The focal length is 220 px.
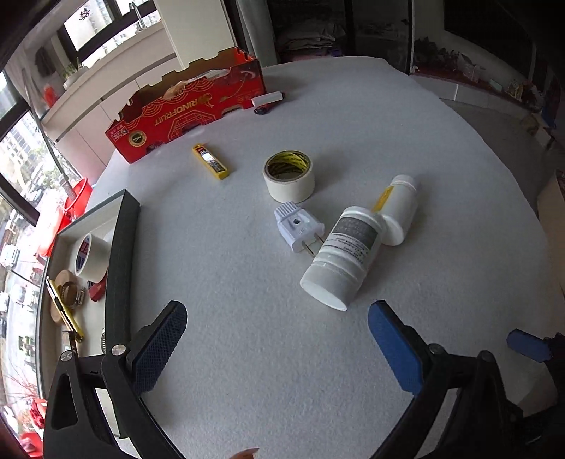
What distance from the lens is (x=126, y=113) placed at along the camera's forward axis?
0.321 meters

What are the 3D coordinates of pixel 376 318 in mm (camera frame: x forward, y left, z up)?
(97, -50, -39)

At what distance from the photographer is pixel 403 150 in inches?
8.72

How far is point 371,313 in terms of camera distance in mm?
103

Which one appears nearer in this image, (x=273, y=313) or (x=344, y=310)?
(x=344, y=310)

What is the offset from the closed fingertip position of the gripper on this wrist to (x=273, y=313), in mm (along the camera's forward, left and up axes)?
(32, 2, -21)

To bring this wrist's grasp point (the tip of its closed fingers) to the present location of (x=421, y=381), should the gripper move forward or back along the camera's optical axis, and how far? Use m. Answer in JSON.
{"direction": "back", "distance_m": 0.078}

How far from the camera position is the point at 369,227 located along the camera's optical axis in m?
0.142

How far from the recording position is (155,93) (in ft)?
1.296

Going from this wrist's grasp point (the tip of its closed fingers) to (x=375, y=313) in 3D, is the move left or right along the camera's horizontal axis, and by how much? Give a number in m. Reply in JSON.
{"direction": "right", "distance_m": 0.050}

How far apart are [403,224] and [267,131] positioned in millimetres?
223

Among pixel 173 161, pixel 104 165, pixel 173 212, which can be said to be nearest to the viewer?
pixel 173 212

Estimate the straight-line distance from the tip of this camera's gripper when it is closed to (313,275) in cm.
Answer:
2.7

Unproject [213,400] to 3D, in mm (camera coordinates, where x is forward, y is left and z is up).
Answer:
(134, 51, -127)

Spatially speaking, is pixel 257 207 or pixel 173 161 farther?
pixel 173 161

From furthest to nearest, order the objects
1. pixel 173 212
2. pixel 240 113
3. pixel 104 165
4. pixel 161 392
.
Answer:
pixel 104 165 → pixel 240 113 → pixel 173 212 → pixel 161 392

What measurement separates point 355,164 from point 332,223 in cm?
8.4

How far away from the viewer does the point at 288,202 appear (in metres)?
0.194

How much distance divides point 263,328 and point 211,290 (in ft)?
0.189

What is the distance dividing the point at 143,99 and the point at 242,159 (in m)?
0.425

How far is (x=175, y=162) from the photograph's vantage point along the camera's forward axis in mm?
288

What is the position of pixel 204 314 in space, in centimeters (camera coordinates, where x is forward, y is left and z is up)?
(17.1, 6.2, -6.2)

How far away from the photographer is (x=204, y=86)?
0.876ft

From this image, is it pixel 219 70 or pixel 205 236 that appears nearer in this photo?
pixel 205 236

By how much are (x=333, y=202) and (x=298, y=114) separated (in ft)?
0.588

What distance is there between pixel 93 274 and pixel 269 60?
0.959 m

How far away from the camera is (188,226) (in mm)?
221
